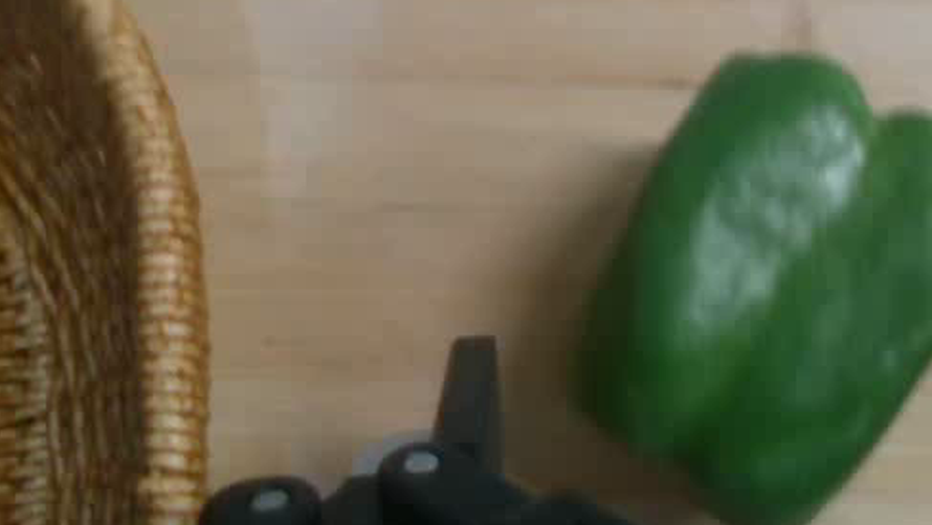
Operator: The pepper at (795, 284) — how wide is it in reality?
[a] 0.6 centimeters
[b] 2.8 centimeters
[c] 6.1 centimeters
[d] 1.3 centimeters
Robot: c
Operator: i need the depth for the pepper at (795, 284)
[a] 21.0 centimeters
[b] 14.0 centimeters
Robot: a
